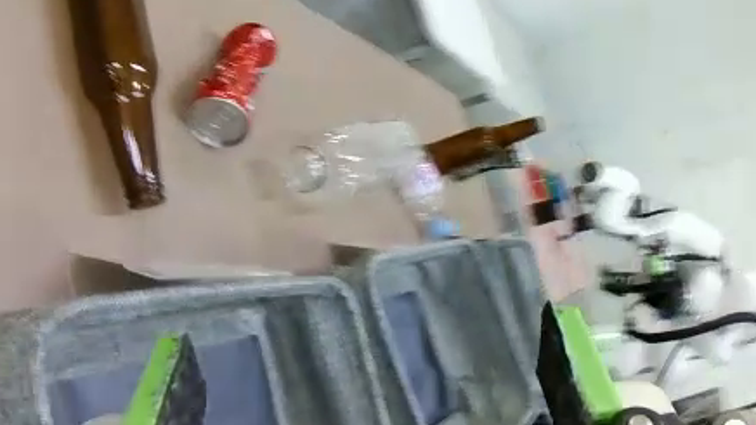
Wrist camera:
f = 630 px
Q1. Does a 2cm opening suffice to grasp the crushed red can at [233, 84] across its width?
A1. Nope

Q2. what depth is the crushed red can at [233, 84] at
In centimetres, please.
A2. 49.4cm

